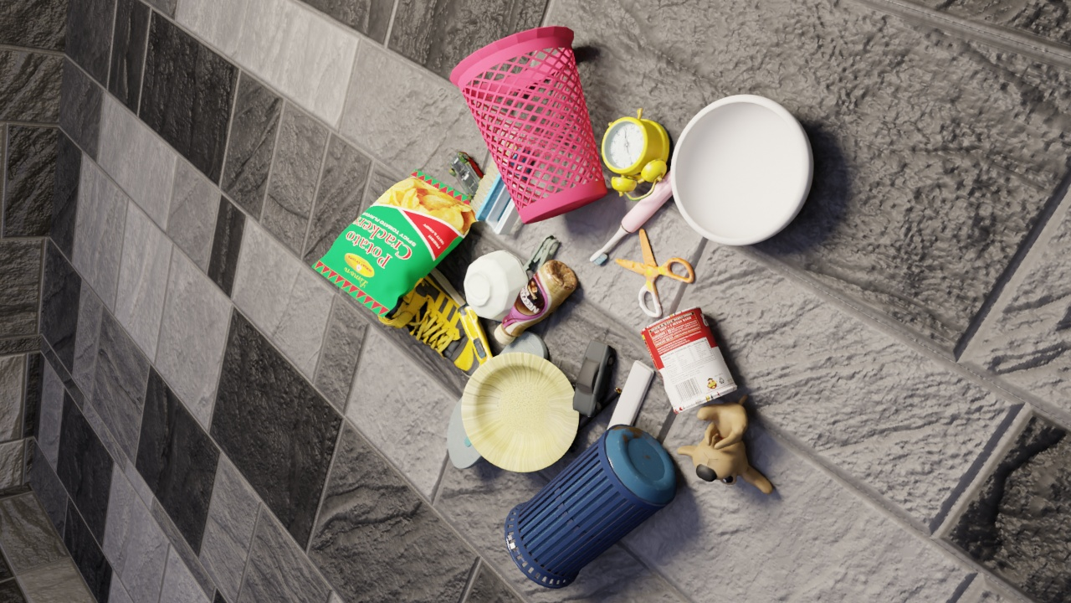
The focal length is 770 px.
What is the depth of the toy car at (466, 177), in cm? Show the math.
Edges: (453, 156), (478, 188)
Physical size parallel to the image plane ~ 6.5 cm
Size in pixels = sqrt((478 - 453)**2 + (188 - 156)**2) = 41 px
Distance from the camera = focal length * physical size / size in pixels = 770 * 6.5 / 41 = 122.1 cm
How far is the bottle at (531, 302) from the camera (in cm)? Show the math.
Edges: (569, 266), (497, 341)
Physical size parallel to the image plane ~ 16.0 cm
Size in pixels = sqrt((569 - 497)**2 + (341 - 266)**2) = 104 px
Distance from the camera = focal length * physical size / size in pixels = 770 * 16.0 / 104 = 118.5 cm
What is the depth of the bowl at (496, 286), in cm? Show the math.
Edges: (514, 255), (477, 315)
Physical size parallel to the image plane ~ 11.3 cm
Size in pixels = sqrt((514 - 477)**2 + (315 - 255)**2) = 70 px
Distance from the camera = focal length * physical size / size in pixels = 770 * 11.3 / 70 = 124.3 cm
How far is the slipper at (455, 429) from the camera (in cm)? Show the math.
Edges: (533, 333), (449, 460)
Physical size parallel to the image plane ~ 25.1 cm
Size in pixels = sqrt((533 - 449)**2 + (460 - 333)**2) = 152 px
Distance from the camera = focal length * physical size / size in pixels = 770 * 25.1 / 152 = 127.2 cm
